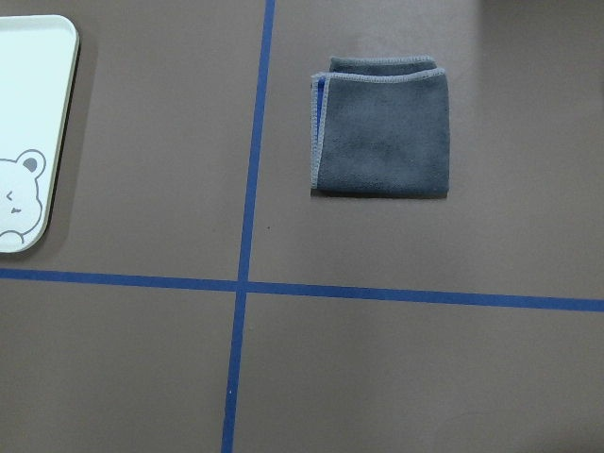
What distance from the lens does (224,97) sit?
0.446m

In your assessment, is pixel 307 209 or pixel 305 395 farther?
pixel 307 209

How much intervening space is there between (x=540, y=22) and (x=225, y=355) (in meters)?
0.435

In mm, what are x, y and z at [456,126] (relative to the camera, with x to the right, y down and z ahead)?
(144, -92, 409)

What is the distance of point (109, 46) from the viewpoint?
477 mm

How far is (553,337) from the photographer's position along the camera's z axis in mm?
364

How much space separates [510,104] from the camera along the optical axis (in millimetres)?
408

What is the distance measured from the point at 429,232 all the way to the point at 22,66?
1.553 ft

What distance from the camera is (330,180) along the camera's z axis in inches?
15.75

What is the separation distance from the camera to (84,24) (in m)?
0.487

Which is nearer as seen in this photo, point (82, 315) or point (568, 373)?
point (568, 373)

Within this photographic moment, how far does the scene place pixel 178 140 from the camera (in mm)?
443

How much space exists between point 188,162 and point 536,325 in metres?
0.351

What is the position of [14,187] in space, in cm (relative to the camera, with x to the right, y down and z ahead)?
(-30.0, -3.9, 45.3)

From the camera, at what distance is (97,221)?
436 millimetres

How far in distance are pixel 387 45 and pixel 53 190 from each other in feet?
1.207

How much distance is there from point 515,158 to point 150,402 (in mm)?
398

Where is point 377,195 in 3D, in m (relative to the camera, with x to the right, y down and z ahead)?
(0.069, -0.027, 0.406)

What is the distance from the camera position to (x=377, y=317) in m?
0.384

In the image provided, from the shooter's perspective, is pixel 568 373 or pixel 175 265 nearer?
pixel 568 373

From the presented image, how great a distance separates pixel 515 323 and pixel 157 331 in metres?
0.318
